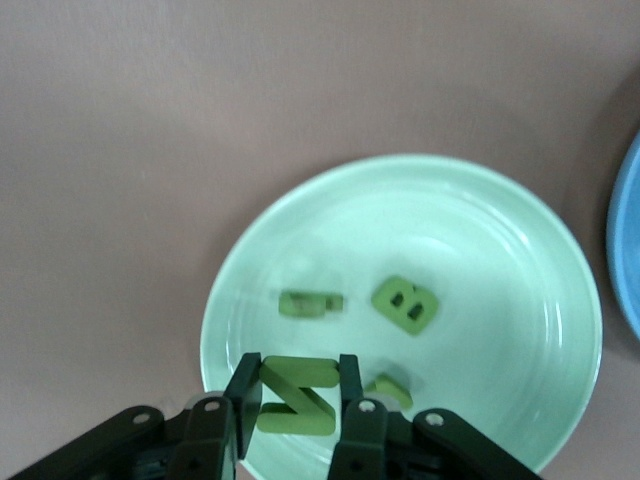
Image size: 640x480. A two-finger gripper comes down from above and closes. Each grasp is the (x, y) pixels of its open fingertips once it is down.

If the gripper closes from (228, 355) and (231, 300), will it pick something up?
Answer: No

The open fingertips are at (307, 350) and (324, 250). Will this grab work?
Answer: Yes

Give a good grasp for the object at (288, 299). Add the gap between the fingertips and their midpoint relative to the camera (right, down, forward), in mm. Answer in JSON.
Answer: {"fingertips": [[307, 329], [313, 272]], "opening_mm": 31, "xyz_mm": [-6, 29, 199]}

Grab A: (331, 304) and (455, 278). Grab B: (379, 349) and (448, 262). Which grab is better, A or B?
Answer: B

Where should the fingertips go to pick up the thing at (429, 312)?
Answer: [[369, 332], [445, 276]]

